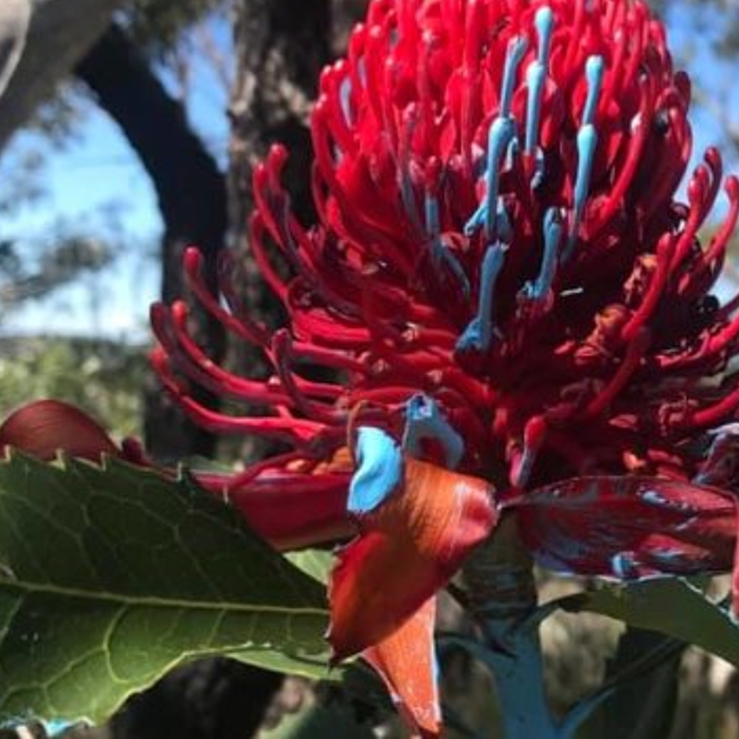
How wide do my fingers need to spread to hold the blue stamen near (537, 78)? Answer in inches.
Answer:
Roughly 0.1 in.
